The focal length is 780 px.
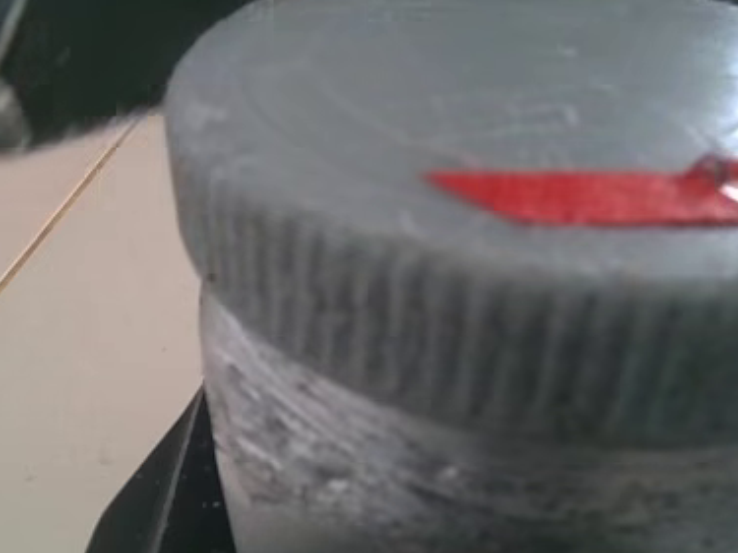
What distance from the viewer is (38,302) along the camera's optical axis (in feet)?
1.268

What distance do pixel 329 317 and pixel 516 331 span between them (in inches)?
0.48

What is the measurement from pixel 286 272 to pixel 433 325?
0.010 meters

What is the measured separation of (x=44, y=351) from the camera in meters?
0.352

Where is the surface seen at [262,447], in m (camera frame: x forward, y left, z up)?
(0.056, 0.008, -0.012)

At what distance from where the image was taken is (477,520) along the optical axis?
5.4 centimetres

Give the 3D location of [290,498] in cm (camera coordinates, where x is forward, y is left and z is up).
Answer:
(5.5, 0.6, -1.6)

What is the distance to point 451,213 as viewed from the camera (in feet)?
0.160

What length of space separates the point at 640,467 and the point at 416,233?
23mm

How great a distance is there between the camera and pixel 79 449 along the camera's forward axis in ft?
0.978

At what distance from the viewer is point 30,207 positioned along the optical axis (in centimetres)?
47.3

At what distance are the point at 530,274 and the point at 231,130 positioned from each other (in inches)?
0.94

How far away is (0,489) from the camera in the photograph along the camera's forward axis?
0.281 metres

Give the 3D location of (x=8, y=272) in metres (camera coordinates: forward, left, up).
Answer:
(0.410, 0.192, 0.002)

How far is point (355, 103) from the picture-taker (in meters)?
0.058

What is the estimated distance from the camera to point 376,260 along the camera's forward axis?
0.048m
